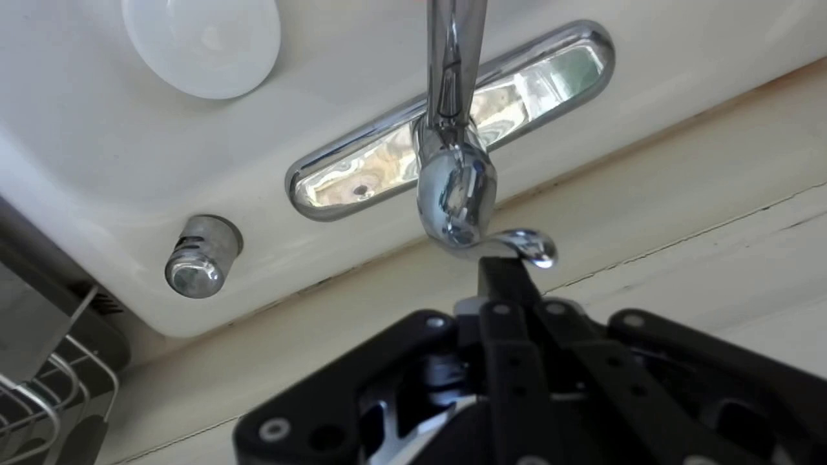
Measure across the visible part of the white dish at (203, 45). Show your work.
Actual span ≈ 13.0 cm
Edge pixels: (136, 50), (279, 50)
Span in the image = 279 - 136 = 143 px
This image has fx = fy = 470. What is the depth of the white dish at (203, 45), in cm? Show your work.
Distance = focal length * actual span / span in the image = 470 * 13.0 / 143 = 42.7 cm
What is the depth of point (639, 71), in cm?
33.1
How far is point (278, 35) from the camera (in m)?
0.445
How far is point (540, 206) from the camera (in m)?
0.374
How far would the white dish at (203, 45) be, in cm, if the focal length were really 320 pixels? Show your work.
Distance = focal length * actual span / span in the image = 320 * 13.0 / 143 = 29.1 cm
